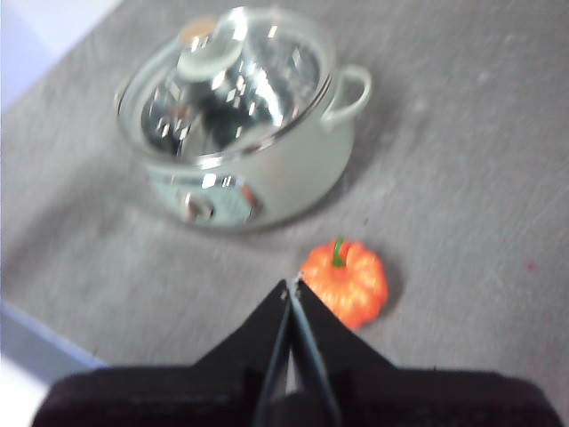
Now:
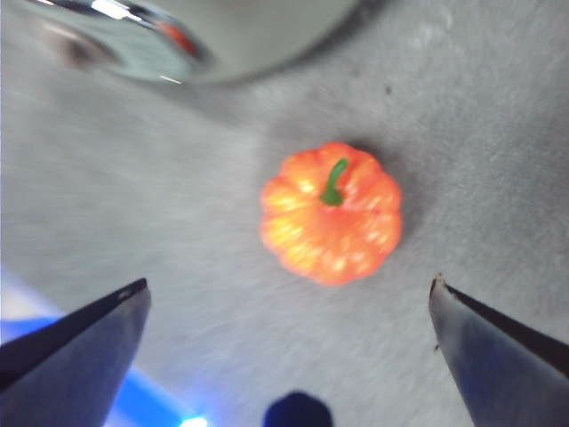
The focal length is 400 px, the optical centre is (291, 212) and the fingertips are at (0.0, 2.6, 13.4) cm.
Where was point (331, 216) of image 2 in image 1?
[340, 273]
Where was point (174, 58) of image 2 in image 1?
[245, 206]
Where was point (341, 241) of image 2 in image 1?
[348, 288]
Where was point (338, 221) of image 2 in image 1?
[344, 276]
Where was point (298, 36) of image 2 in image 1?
[308, 193]
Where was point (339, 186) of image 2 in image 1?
[341, 256]
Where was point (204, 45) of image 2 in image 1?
[260, 198]
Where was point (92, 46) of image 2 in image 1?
[204, 204]
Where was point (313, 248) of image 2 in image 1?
[332, 294]
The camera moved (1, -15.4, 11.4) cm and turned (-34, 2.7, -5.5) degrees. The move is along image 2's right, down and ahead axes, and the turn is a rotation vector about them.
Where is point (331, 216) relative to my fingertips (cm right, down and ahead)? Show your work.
Match in image 1: (340, 273)
Lens distortion: small
Without the rotation = (340, 273) rotated by (34, -2.7, 5.5) degrees = (330, 28)
Disparity in y = 28 - 216 = -188 px
Pixels from centre = 28 - 212 = -184 px
Depth = (focal length * move down - pixels from centre * move ahead) / disparity = (400 * (-15.4) - (-184) * 11.4) / (-188) = (-6160 - (-2097.6)) / (-188) = -4062.4 / (-188) = 21.6 cm
Right of the camera = (x - centre x) * depth / focal length = (331 - 291) * 21.6 / 400 = 2.2 cm
Down from the camera = (y - centre y) * depth / focal length = (216 - 212) * 21.6 / 400 = 0.2 cm
Offset = (right, down, depth) - fingertips = (2.2, 0.2, 21.6) - (0.0, 2.6, 13.4) = (2.2, -2.4, 8.2) cm
Would closing now pinch that exact spot? no
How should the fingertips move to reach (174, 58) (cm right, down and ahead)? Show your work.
Match in image 1: (245, 206)
Lens distortion: small
Without the rotation = (245, 206) rotated by (34, -2.7, 5.5) degrees = (227, -75)
Disparity in y = -75 - 58 = -133 px
Pixels from centre = -75 - 212 = -287 px
Depth = (focal length * move down - pixels from centre * move ahead) / disparity = (400 * (-15.4) - (-287) * 11.4) / (-133) = (-6160 - (-3271.8)) / (-133) = -2888.2 / (-133) = 21.7 cm
Right of the camera = (x - centre x) * depth / focal length = (174 - 291) * 21.7 / 400 = -6.3 cm
Down from the camera = (y - centre y) * depth / focal length = (58 - 212) * 21.7 / 400 = -8.4 cm
Offset = (right, down, depth) - fingertips = (-6.3, -8.4, 21.7) - (0.0, 2.6, 13.4) = (-6.3, -11.0, 8.3) cm
Would closing now pinch that exact spot? no
